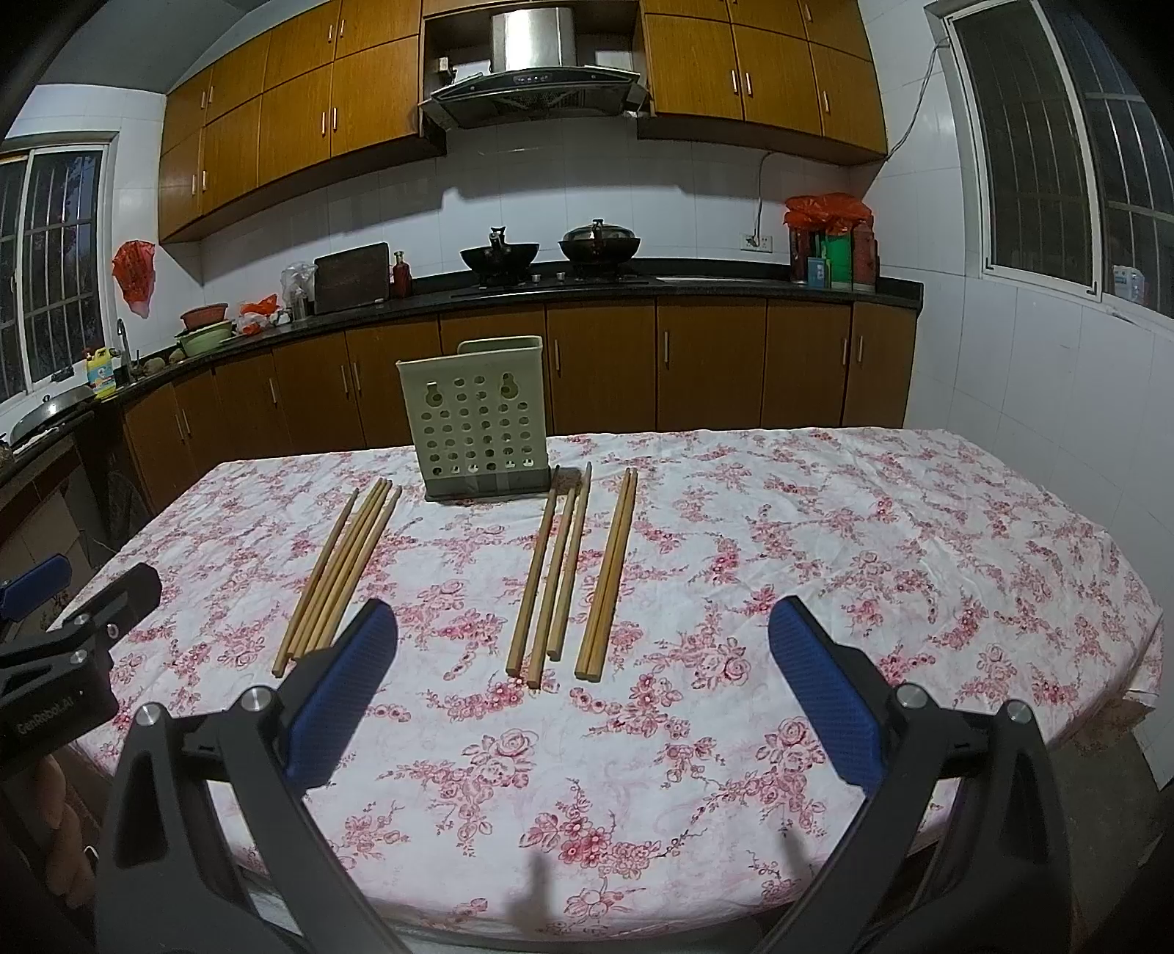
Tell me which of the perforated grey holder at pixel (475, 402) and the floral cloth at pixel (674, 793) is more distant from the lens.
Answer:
The perforated grey holder is further.
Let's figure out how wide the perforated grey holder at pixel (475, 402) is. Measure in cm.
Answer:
Looks like 12.8 cm.
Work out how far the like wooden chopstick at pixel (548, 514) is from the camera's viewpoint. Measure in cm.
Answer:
It's about 39.8 cm away.
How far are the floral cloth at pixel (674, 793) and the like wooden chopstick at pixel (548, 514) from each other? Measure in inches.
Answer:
About 10.4 in apart.
